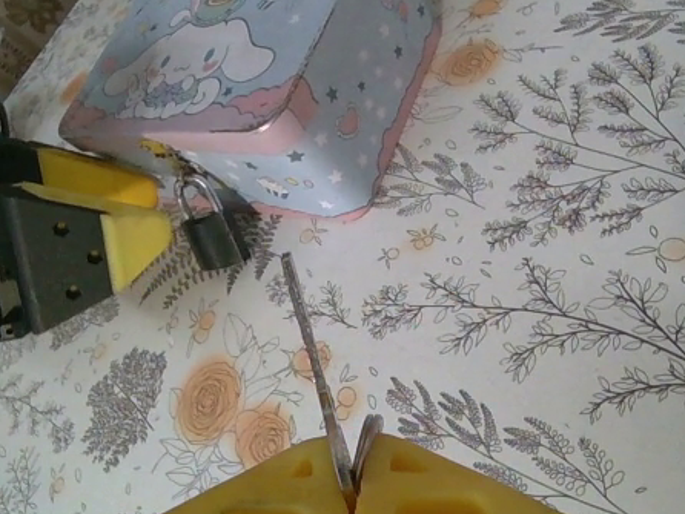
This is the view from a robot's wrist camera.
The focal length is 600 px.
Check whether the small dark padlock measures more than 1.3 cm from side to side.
yes
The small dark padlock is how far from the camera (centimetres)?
29.6 cm
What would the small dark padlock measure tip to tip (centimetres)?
5.0 cm
